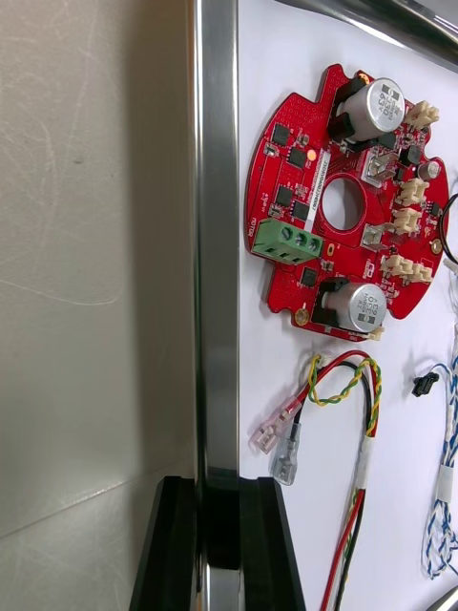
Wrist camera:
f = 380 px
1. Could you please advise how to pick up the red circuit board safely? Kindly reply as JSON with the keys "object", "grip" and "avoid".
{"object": "red circuit board", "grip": "hold it gently by its outer edges", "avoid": "squeezing the capacitors, connectors or small chips"}
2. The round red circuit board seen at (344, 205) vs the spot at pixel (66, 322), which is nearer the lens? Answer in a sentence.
That would be the spot at pixel (66, 322).
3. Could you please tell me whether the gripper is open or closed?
Partly open
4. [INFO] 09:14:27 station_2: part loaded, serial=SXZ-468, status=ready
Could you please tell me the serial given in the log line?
SXZ-468
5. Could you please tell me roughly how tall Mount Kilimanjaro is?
Mount Kilimanjaro rises about 5,895 metres above sea level.
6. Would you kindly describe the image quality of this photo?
The photo is fairly clear and evenly lit, though slightly soft and grainy.
